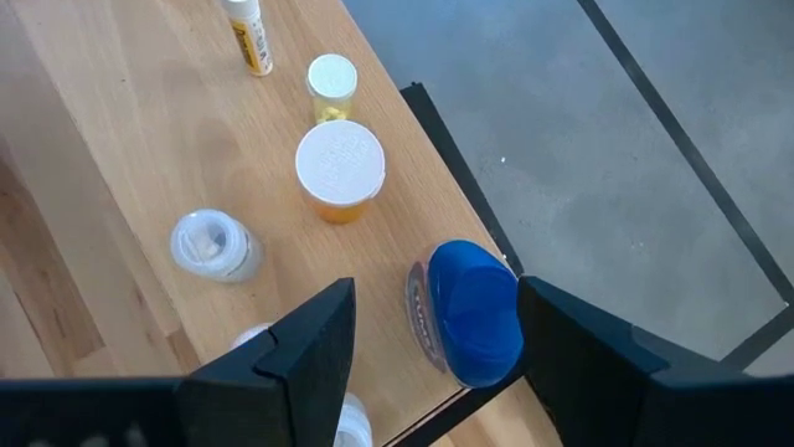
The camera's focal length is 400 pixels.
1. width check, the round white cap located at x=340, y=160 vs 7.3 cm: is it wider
no
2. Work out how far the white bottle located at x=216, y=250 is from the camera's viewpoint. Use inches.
approx. 8 in
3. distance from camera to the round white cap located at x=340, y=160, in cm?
approx. 20 cm
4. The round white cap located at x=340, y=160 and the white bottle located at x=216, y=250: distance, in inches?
approx. 3 in
